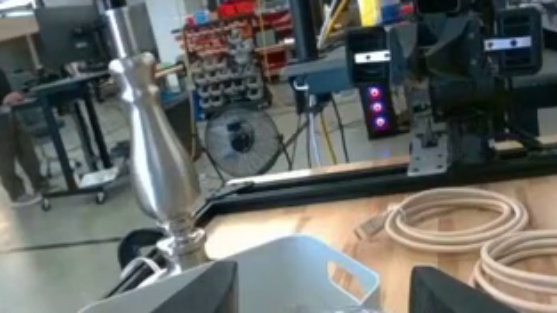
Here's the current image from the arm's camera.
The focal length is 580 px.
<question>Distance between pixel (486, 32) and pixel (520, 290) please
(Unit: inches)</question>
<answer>Roughly 10.5 inches.</answer>
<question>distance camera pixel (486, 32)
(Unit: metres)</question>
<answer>Roughly 0.579 metres.</answer>
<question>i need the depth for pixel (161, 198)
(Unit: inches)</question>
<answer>Roughly 20.2 inches.</answer>
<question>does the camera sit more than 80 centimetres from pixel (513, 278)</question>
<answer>No.</answer>
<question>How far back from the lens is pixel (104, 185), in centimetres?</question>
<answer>Roughly 367.4 centimetres.</answer>
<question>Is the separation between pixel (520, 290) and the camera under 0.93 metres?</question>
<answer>Yes.</answer>
